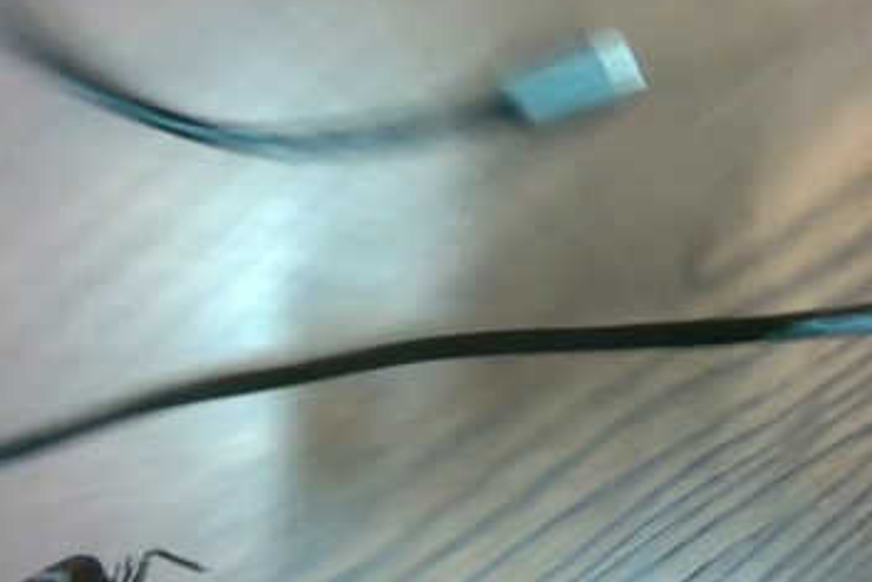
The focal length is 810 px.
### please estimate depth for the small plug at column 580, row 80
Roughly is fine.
19 cm.

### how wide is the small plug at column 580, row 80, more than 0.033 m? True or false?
False.

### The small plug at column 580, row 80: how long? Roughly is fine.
3 cm.

